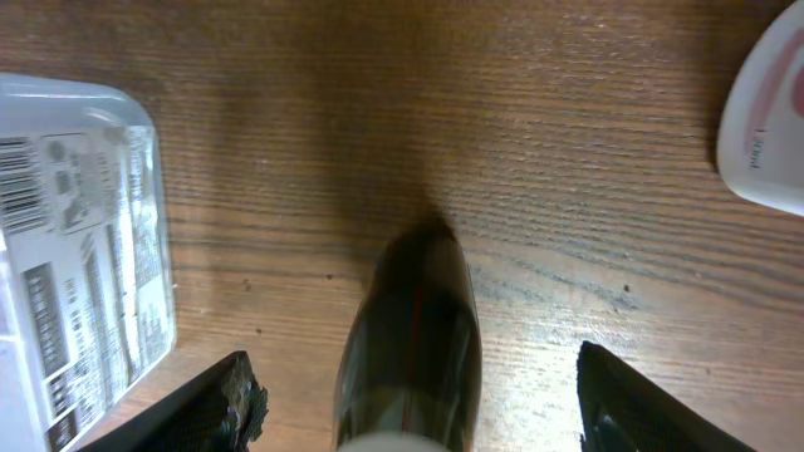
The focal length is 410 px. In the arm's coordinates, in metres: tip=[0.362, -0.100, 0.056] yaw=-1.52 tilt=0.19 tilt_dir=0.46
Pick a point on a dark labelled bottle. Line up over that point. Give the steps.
Dark labelled bottle: at (408, 377)
Spot straight below the gripper: (412, 273)
Gap right in the image ≈ 0.004 m
Gap up in the image ≈ 0.010 m (measured parallel to the ground, though from here the point appears below the landing spot)
Image right, in the arm's axes = (cos(yaw), sin(yaw)) = (cos(-1.52), sin(-1.52)) = (0.051, -0.999)
Image up, in the arm's axes = (-sin(yaw), cos(yaw)) = (0.999, 0.051)
Move = gap right × image right + gap up × image up = 0.004 × (0.051, -0.999) + 0.010 × (0.999, 0.051) = (0.010, -0.003) m
New position = tip + move = (0.362, -0.100) + (0.010, -0.003) = (0.372, -0.103) m
Distance to move = √(0.010² + (-0.003)²) = 0.010 m
Lined up before moving (within 0.02 m)? 0.010 < 0.02, so yes
